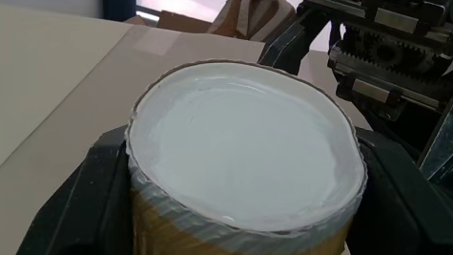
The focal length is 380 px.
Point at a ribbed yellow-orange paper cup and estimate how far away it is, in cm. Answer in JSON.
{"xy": [247, 166], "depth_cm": 7.5}
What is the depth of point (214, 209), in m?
0.065
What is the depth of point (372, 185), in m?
0.074
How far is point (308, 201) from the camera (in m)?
0.068
